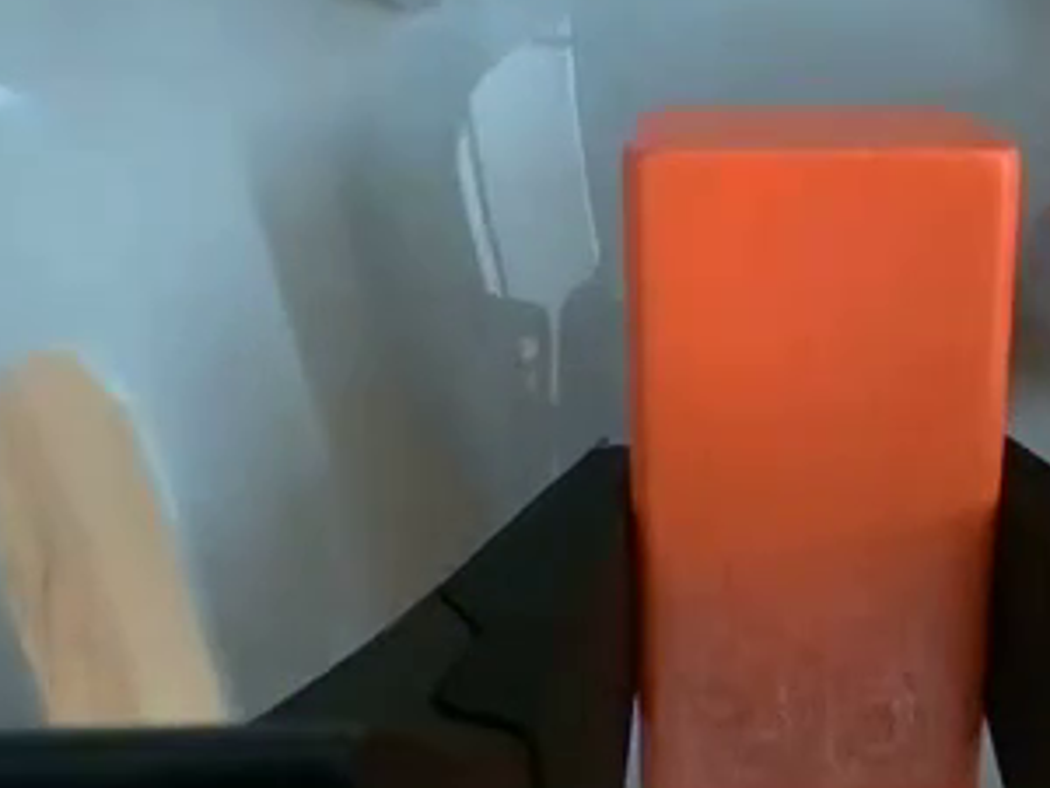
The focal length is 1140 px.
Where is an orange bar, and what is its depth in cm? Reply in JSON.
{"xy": [817, 218], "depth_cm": 8.3}
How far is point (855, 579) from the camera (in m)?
0.09
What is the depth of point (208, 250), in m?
0.11
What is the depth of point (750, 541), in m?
0.09
